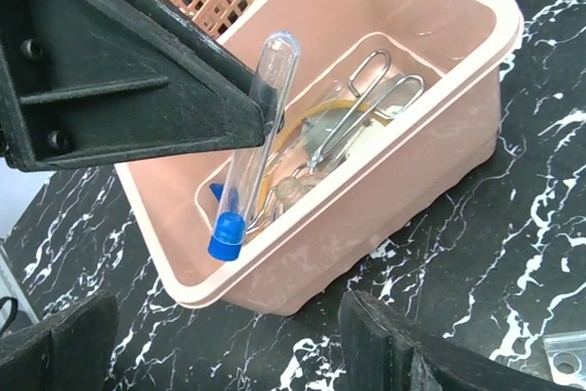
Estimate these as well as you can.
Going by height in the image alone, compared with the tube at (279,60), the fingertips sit lower.
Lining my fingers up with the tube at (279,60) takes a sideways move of 2 cm to the right.
